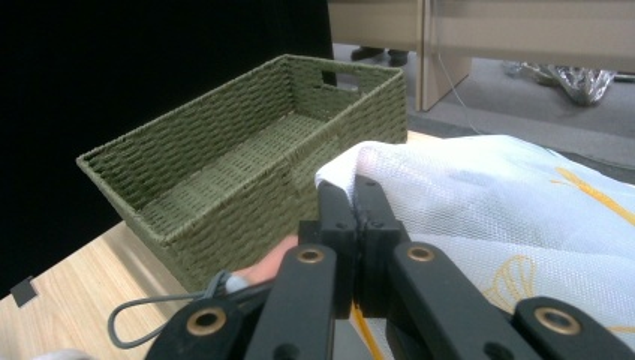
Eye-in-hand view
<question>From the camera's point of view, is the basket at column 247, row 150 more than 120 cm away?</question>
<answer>nope</answer>
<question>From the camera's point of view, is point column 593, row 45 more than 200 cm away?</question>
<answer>nope</answer>
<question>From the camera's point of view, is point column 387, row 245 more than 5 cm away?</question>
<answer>yep</answer>
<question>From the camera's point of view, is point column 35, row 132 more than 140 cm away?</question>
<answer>nope</answer>
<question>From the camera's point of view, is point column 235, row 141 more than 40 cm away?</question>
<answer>yep</answer>
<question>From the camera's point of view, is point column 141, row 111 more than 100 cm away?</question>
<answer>nope</answer>
